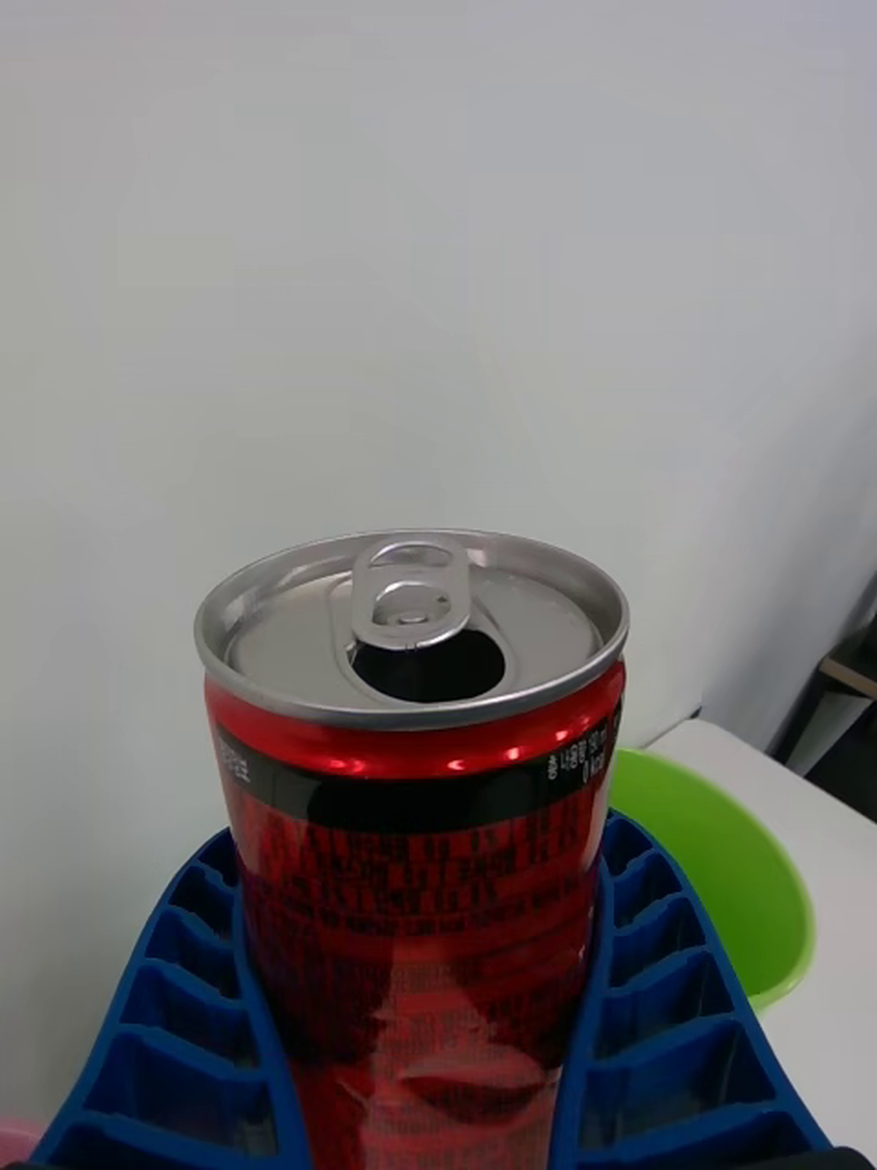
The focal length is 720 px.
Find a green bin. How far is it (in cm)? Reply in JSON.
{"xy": [722, 894], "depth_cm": 40.7}
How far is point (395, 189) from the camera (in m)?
0.259
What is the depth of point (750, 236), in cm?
43.7
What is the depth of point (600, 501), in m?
0.467
